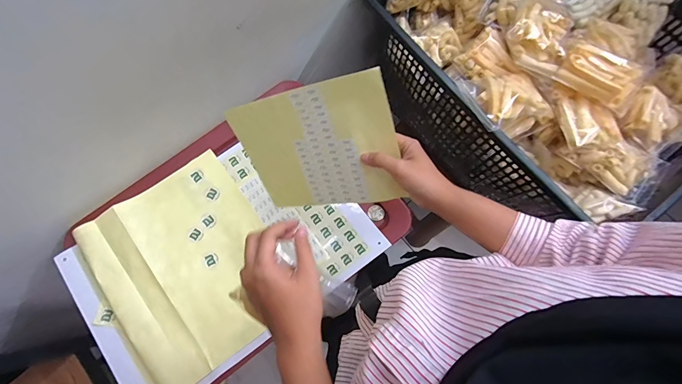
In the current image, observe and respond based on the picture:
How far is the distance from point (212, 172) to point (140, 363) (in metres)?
0.336

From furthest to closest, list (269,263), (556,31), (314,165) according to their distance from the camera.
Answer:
1. (556,31)
2. (314,165)
3. (269,263)

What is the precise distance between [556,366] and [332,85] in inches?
12.51

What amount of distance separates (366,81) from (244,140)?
0.615ft

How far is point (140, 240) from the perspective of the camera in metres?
0.566

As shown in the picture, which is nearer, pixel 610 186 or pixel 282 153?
pixel 282 153

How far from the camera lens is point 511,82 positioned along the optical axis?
539mm

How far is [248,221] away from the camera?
0.608 m

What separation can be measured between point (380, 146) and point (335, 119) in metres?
0.062

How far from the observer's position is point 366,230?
61.3 cm

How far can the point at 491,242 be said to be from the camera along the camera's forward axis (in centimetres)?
38.7

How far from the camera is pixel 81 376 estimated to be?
2.242ft

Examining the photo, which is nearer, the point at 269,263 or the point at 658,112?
the point at 269,263

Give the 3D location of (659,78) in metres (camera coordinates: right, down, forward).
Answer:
(0.547, -0.197, 0.636)

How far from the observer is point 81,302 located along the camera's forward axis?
1.783 feet

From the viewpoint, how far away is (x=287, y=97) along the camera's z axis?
1.339ft

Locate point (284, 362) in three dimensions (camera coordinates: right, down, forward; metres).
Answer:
(-0.051, 0.150, 0.298)

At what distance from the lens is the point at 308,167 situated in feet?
1.510

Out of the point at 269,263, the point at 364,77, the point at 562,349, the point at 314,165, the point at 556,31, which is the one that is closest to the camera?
the point at 562,349

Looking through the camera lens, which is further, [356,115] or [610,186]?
[610,186]

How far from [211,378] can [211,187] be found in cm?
32.1

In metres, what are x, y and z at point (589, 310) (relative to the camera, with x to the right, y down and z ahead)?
(0.133, 0.064, 0.193)

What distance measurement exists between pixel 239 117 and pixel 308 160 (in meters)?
0.106
